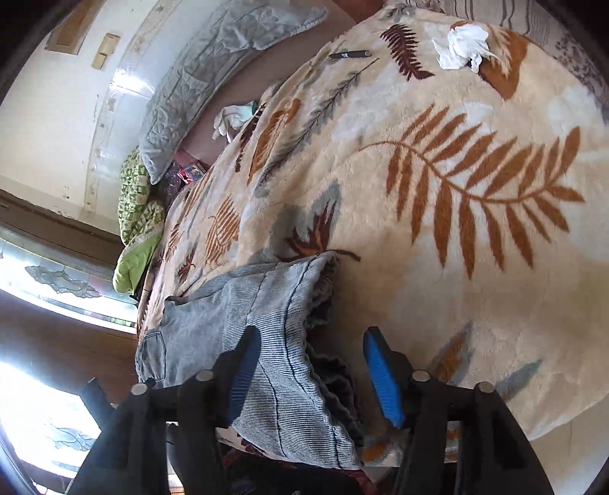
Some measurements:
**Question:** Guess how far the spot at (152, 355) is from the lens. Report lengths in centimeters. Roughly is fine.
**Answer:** 41 cm

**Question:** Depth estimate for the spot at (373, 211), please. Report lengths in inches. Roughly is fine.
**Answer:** 7 in

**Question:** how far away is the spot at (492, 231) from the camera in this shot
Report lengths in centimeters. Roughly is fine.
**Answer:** 10 cm

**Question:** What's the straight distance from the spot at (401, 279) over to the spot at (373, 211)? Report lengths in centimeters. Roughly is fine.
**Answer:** 6 cm

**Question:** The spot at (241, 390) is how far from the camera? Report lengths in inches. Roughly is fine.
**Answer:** 3 in

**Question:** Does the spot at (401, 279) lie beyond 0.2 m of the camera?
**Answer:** No

